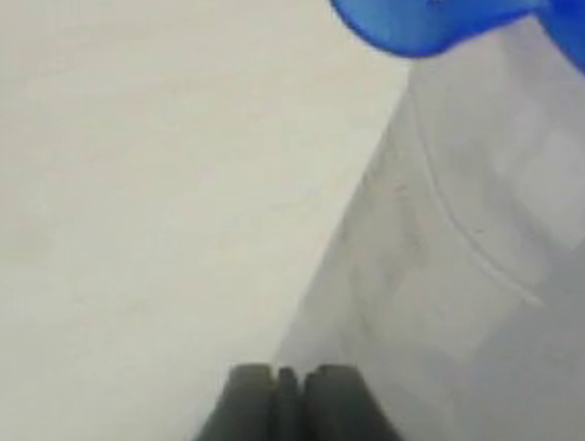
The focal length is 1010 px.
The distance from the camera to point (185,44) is 38.5 cm.
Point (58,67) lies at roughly 35.7 cm from the camera.
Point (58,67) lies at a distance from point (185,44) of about 5.1 cm.
